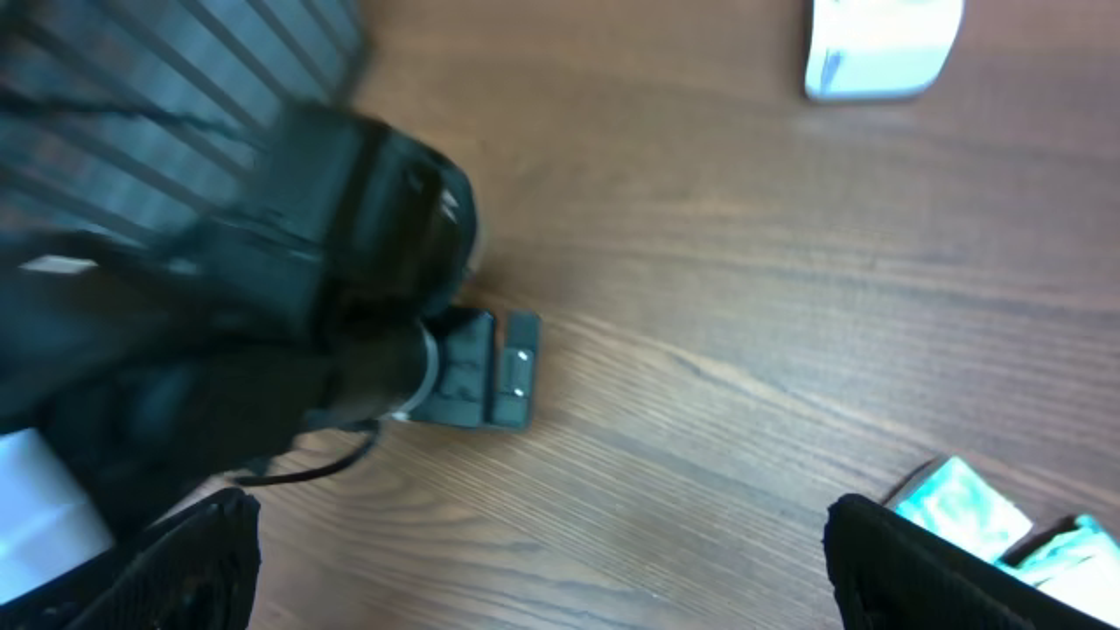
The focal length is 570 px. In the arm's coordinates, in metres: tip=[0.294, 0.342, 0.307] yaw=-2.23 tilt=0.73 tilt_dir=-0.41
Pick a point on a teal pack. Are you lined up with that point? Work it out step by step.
Teal pack: pixel (954, 508)
Going straight down, the gripper lands at: (654, 483)
Offset right in the picture ≈ 0.171 m
Offset up in the picture ≈ -0.012 m
Picture right, in the arm's axes = (cos(yaw), sin(yaw)) = (cos(-2.23), sin(-2.23)) = (-0.612, -0.790)
Picture up, in the arm's axes = (-sin(yaw), cos(yaw)) = (0.790, -0.612)
Move = offset right × picture right + offset up × picture up = 0.171 × (-0.612, -0.790) + (-0.012) × (0.790, -0.612) = (-0.114, -0.128) m
New position = tip + move = (0.294, 0.342) + (-0.114, -0.128) = (0.180, 0.214) m
Distance to move = √((-0.114)² + (-0.128)²) = 0.171 m
Lined up (within 0.02 m)? 0.171 ≥ 0.02, so no
